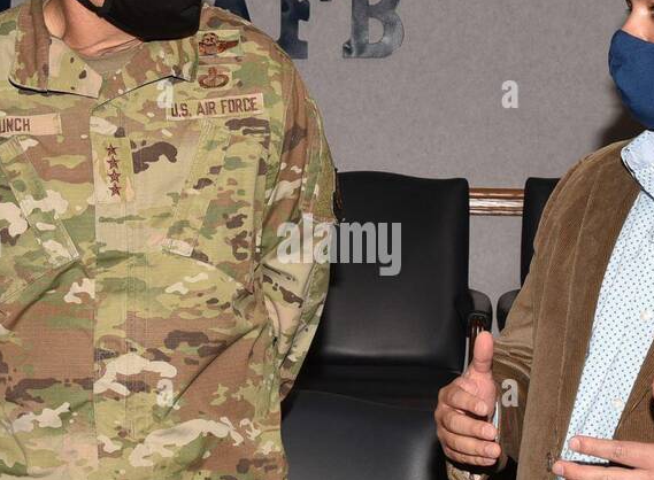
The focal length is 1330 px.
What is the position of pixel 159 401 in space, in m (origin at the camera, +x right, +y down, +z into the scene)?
(-0.22, 0.21, 1.73)

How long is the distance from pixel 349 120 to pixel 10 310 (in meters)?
2.82

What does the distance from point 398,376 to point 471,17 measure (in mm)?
1305

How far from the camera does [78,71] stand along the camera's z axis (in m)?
1.79

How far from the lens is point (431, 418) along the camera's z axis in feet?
7.27

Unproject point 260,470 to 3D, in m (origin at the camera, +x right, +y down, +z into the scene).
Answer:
(-0.09, 0.32, 1.81)

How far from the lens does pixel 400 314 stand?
396cm

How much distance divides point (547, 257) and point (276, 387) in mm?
451

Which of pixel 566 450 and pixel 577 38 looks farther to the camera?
pixel 577 38

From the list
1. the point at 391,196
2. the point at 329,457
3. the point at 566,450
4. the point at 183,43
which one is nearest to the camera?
the point at 566,450

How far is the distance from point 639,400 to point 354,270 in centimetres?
261

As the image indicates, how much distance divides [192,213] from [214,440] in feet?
1.00

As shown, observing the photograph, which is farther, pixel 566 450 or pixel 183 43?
pixel 183 43

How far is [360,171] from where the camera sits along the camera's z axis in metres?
4.25

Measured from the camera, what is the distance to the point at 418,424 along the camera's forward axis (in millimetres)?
2190

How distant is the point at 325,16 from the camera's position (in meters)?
4.43

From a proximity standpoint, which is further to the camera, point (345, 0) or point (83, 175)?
point (345, 0)

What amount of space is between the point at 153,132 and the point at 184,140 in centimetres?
4

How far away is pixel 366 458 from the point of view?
2191 millimetres

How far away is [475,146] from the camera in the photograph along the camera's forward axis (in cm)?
442

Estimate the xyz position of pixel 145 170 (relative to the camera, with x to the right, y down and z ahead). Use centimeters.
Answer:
(-24, -9, 175)

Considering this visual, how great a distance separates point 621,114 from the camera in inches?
170

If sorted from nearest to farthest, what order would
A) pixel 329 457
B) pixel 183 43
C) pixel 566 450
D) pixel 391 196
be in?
1. pixel 566 450
2. pixel 183 43
3. pixel 329 457
4. pixel 391 196
